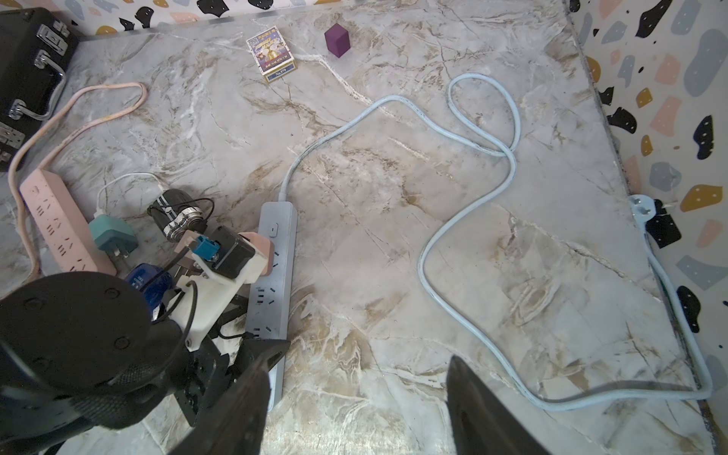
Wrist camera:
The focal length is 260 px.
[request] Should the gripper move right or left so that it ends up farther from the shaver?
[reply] right
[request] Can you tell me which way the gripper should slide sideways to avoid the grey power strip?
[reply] right
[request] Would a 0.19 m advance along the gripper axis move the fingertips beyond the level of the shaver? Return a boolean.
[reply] false
